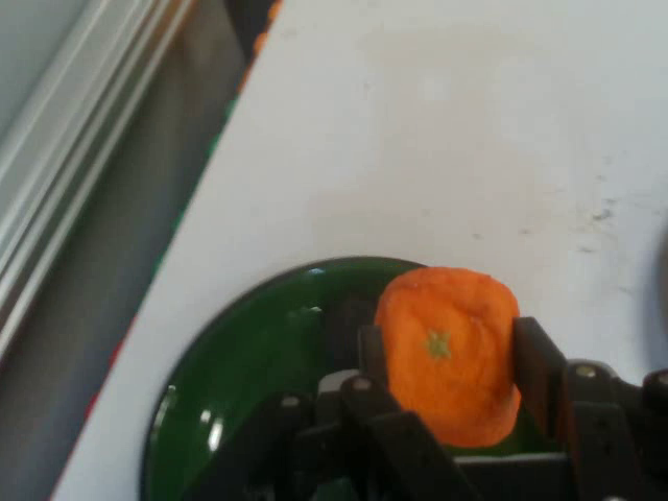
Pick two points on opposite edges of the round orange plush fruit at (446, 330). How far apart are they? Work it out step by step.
True size ≈ 5.2 cm
Opposite edges: (446, 268), (448, 442)
Size in the image = √((448 − 446)² + (442 − 268)²) = 174 px
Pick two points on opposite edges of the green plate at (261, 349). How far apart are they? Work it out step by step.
True size ≈ 16.8 cm
Opposite edges: (145, 447), (387, 259)
Size in the image = √((387 − 145)² + (447 − 259)²) = 306 px
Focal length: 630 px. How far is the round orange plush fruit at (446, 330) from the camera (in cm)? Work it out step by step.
Depth = focal length × true size ÷ size in the image = 630 × 5.2 ÷ 174 = 18.8 cm
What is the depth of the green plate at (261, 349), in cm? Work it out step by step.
Depth = focal length × true size ÷ size in the image = 630 × 16.8 ÷ 306 = 34.6 cm
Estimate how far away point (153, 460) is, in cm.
33.9
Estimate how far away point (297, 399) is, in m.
0.134
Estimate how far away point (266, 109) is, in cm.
45.6
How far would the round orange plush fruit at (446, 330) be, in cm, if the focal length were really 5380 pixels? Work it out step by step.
Depth = focal length × true size ÷ size in the image = 5380 × 5.2 ÷ 174 = 160.8 cm
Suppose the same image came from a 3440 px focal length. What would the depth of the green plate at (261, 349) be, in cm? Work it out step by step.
Depth = focal length × true size ÷ size in the image = 3440 × 16.8 ÷ 306 = 188.9 cm
